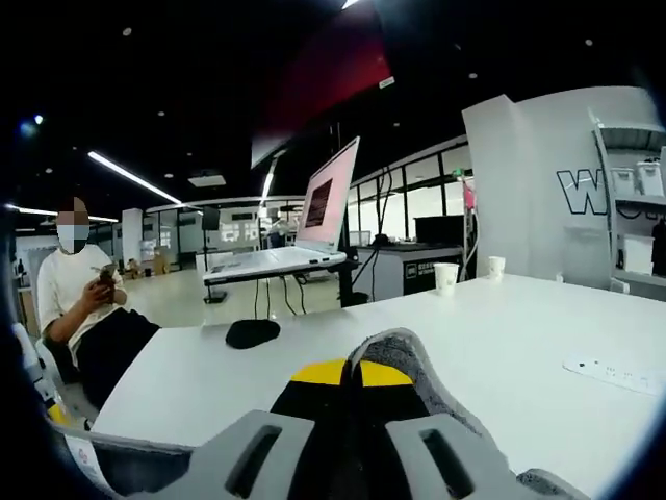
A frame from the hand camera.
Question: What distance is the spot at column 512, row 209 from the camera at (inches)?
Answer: It's about 70.7 inches away.

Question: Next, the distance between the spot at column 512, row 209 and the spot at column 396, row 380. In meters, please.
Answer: Straight line: 2.532 meters.

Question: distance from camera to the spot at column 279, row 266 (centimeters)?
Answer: Around 36.7 centimeters.

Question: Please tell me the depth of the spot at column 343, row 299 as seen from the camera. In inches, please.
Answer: 23.6 inches or so.

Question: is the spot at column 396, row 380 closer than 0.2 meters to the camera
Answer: Yes.

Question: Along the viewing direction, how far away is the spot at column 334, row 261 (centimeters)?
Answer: Roughly 40.1 centimeters from the viewpoint.

